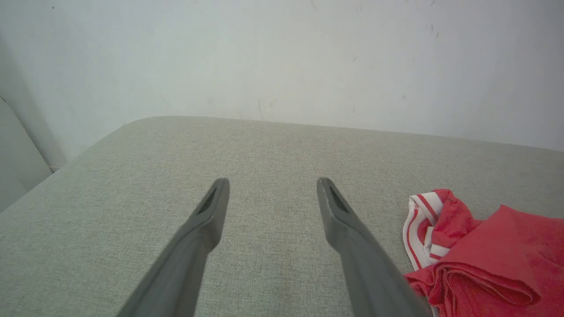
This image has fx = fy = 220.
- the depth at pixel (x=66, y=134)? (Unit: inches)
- Maybe 28.7 in.
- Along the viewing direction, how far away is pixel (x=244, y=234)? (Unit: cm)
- 21.3 cm or so.
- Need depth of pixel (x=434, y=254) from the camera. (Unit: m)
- It's roughly 0.188 m from the lens.
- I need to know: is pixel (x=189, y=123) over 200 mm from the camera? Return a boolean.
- true
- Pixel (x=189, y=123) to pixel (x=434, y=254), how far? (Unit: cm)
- Just about 45.0 cm.
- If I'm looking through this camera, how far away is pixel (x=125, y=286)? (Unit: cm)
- Its depth is about 17.4 cm.
